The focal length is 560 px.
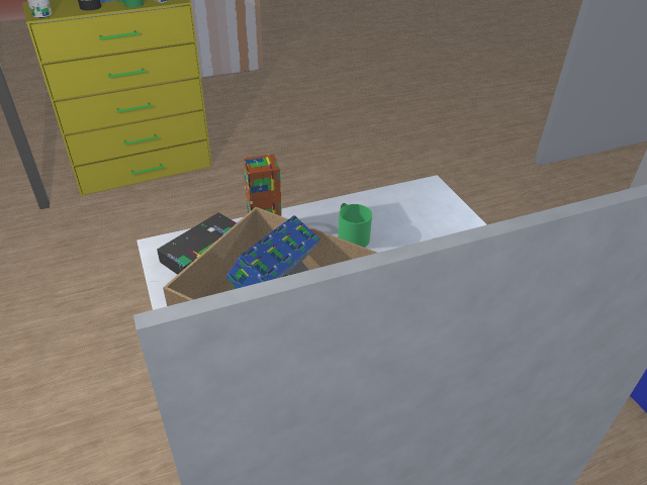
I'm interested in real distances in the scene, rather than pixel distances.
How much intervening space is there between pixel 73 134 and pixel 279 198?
5.633 ft

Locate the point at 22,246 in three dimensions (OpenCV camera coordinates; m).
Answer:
(-1.329, 0.016, 2.478)

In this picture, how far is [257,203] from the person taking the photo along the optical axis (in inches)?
49.91

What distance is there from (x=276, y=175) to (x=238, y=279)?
0.290m

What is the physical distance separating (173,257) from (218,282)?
12.0 cm

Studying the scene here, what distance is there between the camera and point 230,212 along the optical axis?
2.696 metres

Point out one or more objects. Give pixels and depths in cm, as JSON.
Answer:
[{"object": "box", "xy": [263, 183], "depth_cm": 123.8}, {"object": "mug", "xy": [355, 230], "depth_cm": 129.2}]

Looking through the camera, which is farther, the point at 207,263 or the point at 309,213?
the point at 309,213

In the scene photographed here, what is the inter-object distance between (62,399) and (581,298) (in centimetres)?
170.8

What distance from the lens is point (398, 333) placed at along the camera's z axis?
677mm

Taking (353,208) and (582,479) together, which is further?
(582,479)

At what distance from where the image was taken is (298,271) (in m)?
1.150

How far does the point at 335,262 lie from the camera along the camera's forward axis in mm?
1212

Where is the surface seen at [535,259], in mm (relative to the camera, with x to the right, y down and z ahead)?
(260, 21, 690)

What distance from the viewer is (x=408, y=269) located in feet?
1.997

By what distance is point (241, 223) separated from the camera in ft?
3.971

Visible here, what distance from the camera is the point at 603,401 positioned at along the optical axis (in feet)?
3.527

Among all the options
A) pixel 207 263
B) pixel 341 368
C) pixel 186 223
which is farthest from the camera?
pixel 186 223
